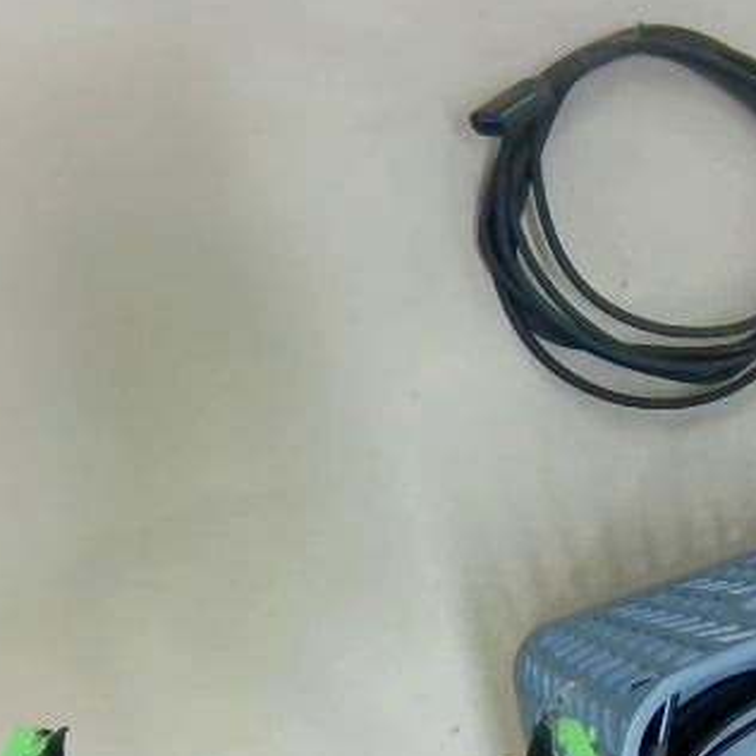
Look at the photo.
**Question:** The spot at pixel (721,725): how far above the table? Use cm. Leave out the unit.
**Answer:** 2.1

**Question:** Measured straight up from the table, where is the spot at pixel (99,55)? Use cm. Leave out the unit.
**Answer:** 0.0

